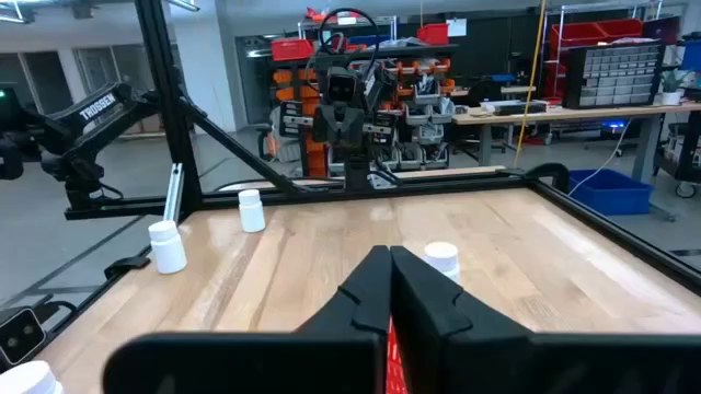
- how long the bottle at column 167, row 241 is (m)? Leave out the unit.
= 0.08
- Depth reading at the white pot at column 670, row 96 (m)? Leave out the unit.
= 2.33
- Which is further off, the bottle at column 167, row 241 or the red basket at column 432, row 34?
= red basket
